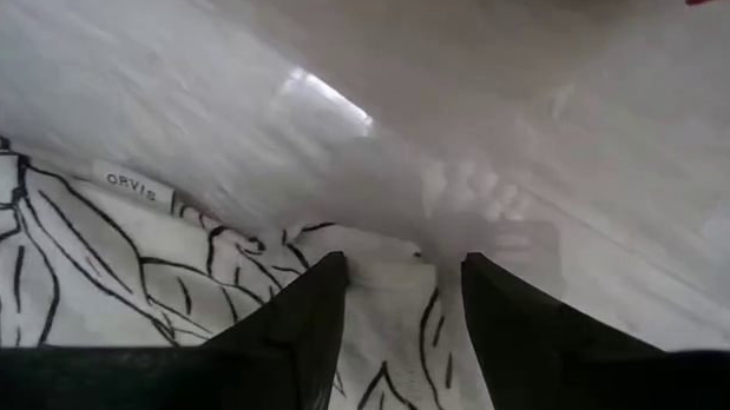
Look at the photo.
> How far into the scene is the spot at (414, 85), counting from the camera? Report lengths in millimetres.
109 millimetres
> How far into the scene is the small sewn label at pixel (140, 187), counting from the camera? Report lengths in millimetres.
116 millimetres
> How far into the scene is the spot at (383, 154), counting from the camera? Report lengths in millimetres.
111 millimetres
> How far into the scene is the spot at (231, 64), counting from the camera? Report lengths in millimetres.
109 millimetres
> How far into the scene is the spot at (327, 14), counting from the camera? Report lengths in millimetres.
109 millimetres
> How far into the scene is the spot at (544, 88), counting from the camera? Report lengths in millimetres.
109 millimetres
